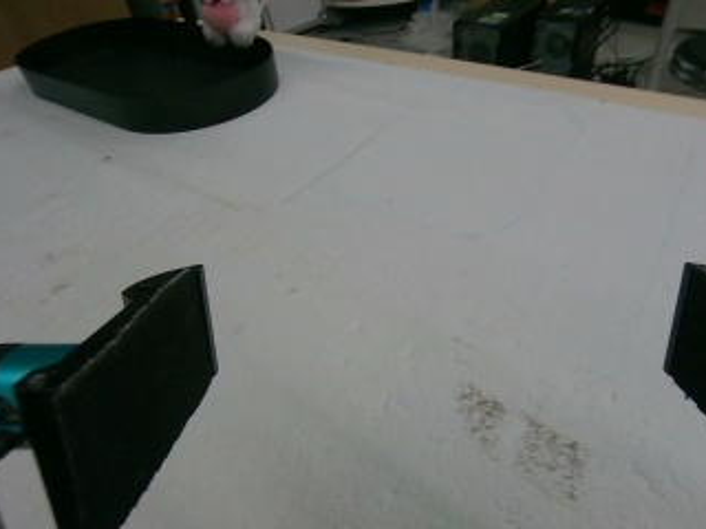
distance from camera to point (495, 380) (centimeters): 18.7
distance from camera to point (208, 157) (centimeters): 35.5
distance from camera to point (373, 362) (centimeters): 20.2
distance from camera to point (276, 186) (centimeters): 31.5
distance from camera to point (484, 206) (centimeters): 27.3
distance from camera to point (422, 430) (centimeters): 17.6
